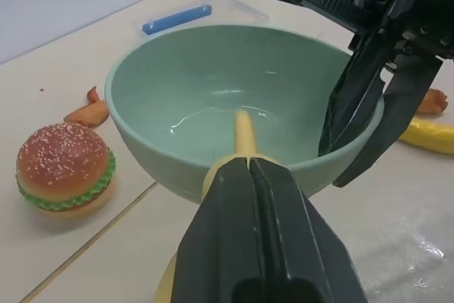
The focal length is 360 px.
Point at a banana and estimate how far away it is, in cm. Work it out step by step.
Position in the image: (441, 137)
Edges: (443, 152), (445, 125)
Span in the image = √((445 - 443)² + (152 - 125)²) = 27 px
Physical span ≈ 3.1 cm
Depth = focal length · physical span / span in the image = 360 · 3.1 / 27 = 41.3 cm
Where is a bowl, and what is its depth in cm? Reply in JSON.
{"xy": [175, 90], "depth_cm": 21.0}
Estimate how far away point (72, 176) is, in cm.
30.9
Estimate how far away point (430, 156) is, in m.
0.40
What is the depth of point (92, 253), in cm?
31.0
